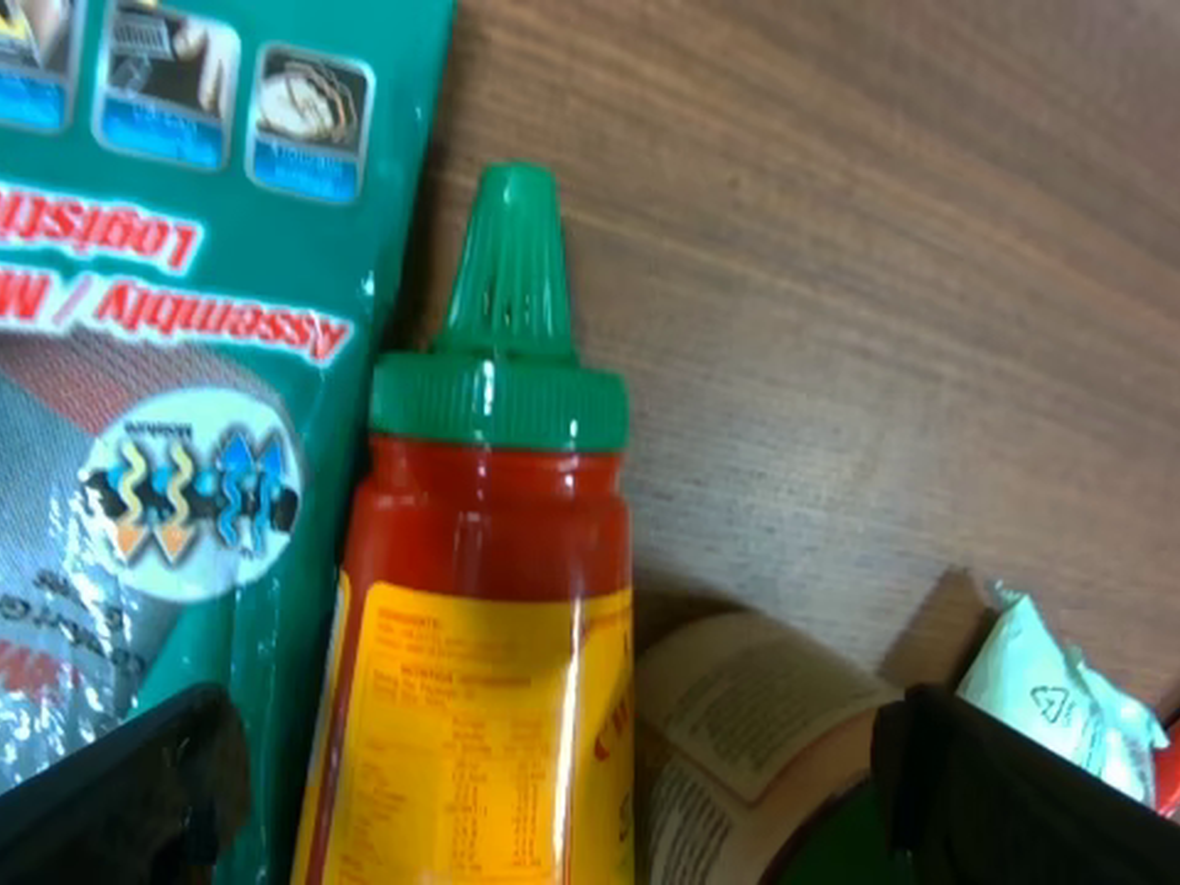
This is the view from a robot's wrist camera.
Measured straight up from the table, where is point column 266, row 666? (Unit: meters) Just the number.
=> 0.018
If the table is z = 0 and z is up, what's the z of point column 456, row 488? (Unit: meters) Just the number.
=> 0.036
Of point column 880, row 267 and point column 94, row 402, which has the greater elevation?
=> point column 94, row 402
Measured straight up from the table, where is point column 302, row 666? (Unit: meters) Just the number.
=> 0.017
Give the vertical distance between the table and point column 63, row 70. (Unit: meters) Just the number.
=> 0.022
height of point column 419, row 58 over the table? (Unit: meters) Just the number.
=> 0.018
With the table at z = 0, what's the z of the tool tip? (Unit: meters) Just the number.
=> 0.063
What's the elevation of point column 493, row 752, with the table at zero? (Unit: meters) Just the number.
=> 0.048
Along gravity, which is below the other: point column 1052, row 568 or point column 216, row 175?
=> point column 1052, row 568
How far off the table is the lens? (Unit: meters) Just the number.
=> 0.142
